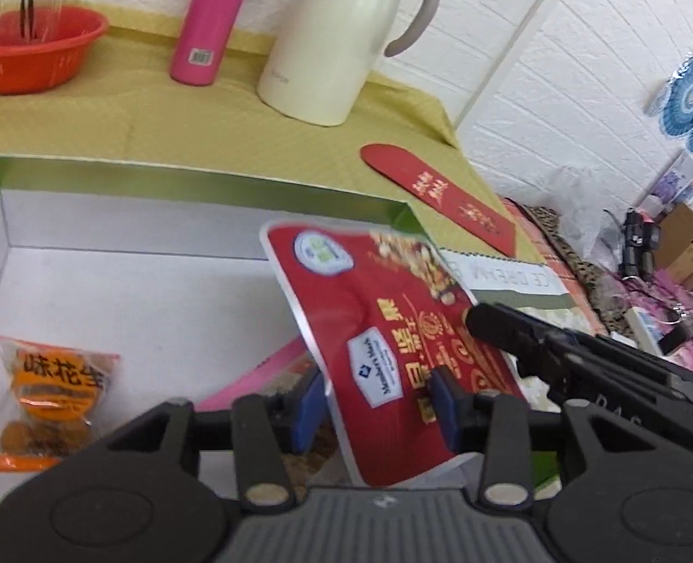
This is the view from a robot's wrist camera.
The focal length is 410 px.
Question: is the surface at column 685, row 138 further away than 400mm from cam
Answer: yep

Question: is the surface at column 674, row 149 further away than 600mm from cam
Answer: yep

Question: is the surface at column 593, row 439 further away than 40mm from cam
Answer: yep

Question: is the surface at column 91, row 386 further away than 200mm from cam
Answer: nope

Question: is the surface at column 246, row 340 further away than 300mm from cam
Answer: nope

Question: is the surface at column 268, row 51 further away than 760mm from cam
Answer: nope

